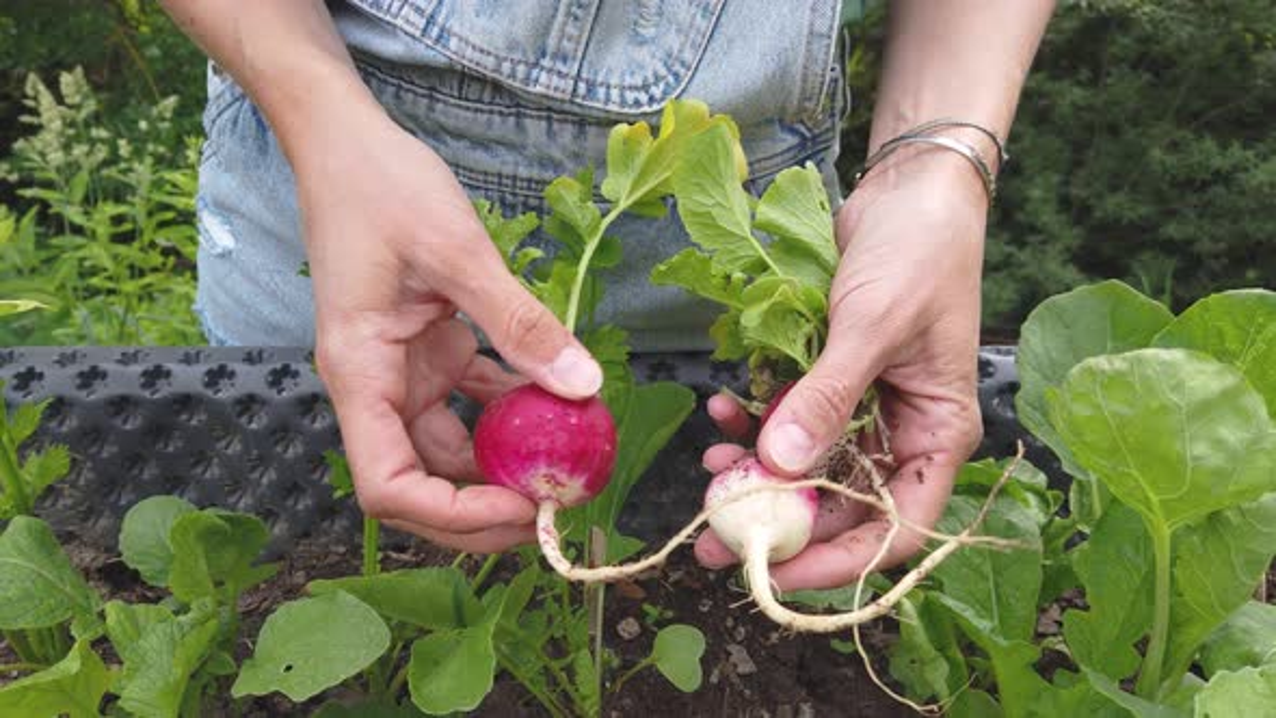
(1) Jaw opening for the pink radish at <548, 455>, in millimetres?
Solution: approximately 52 mm
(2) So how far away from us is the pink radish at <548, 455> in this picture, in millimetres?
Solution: approximately 699 mm
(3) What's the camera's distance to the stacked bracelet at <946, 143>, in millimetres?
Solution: approximately 803 mm
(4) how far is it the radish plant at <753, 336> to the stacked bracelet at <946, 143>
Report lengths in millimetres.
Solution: approximately 150 mm
